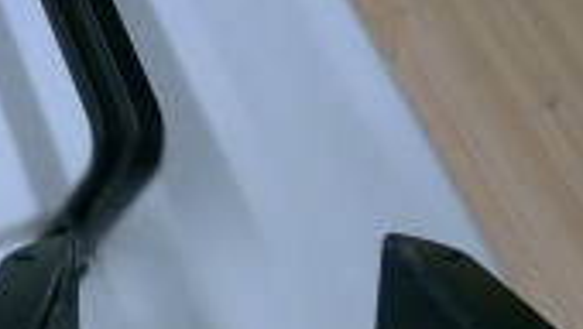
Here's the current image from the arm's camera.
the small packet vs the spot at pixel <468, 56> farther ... no small packet in this image
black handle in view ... yep
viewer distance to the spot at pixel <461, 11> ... 14.7in
